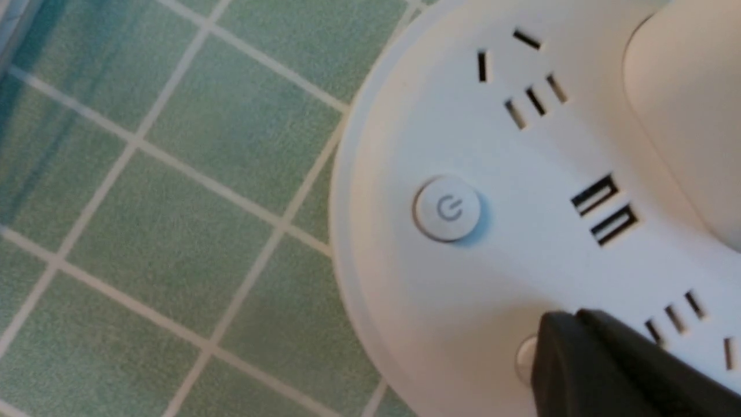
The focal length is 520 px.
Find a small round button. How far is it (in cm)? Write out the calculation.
Position in the image: (446, 204)
Edges: (421, 189), (472, 229)
Span in pixels = sqrt((472 - 421)^2 + (229 - 189)^2) = 65 px
Real span: about 1.5 cm
Depth = focal length * real span / span in pixels = 520 * 1.5 / 65 = 12.0 cm
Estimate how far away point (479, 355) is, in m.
0.122
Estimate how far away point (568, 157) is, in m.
0.127
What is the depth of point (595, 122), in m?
0.129
